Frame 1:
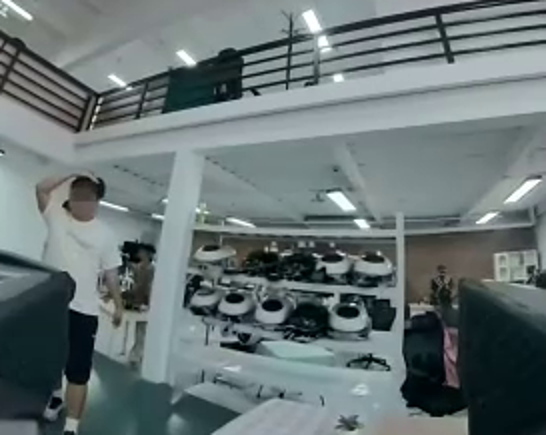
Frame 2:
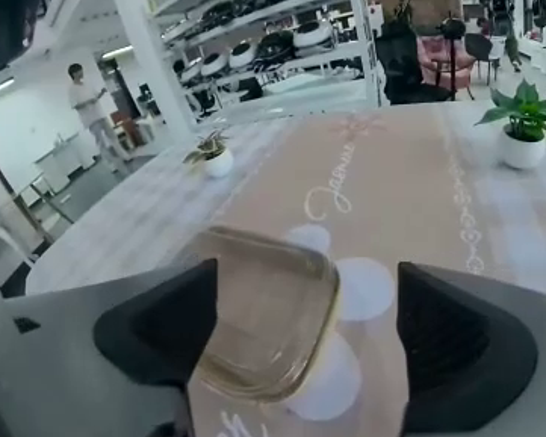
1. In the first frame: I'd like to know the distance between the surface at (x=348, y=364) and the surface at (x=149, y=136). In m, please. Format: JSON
{"estimate_m": 4.62}
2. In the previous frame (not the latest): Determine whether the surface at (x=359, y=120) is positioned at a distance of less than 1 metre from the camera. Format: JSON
{"estimate": false}
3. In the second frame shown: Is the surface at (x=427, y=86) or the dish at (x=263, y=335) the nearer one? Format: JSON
{"estimate": "dish at (x=263, y=335)"}
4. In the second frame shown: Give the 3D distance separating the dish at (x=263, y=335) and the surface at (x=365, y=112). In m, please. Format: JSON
{"estimate_m": 0.45}
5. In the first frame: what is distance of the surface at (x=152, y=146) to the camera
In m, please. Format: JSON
{"estimate_m": 3.44}
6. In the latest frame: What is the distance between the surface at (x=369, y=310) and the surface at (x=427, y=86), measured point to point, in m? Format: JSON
{"estimate_m": 2.58}
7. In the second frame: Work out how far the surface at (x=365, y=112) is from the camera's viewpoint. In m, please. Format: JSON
{"estimate_m": 0.43}
